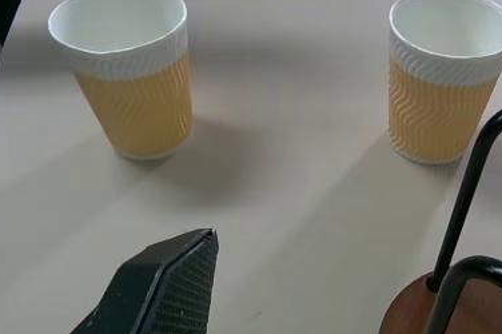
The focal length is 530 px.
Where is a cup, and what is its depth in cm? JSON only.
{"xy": [451, 42], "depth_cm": 32.9}
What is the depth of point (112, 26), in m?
0.327
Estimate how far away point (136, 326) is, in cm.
6.7
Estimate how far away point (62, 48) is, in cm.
28.0
